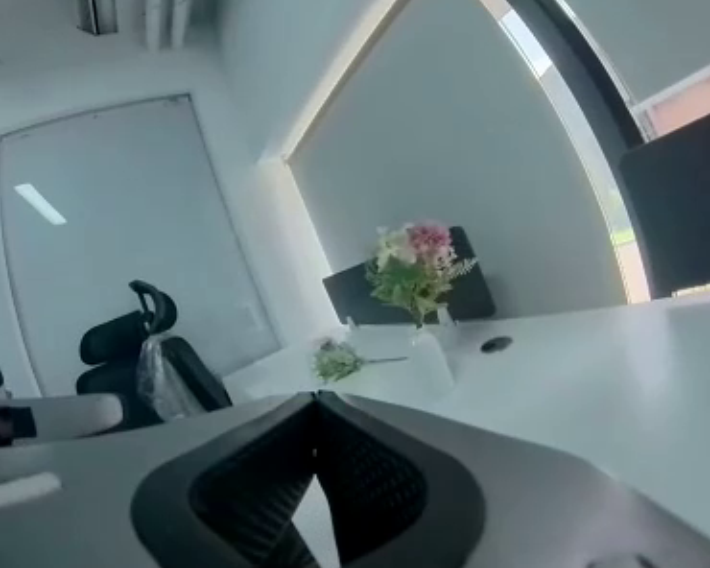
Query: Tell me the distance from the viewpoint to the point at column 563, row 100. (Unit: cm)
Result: 52.4 centimetres
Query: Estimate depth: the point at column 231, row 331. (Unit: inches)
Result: 53.0 inches
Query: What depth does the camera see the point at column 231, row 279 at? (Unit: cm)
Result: 137.7 centimetres
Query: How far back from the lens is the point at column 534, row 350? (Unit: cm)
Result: 48.7 centimetres
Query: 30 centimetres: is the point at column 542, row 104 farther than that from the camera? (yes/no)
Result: yes
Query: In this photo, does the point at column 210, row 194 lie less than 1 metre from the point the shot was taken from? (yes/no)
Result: no
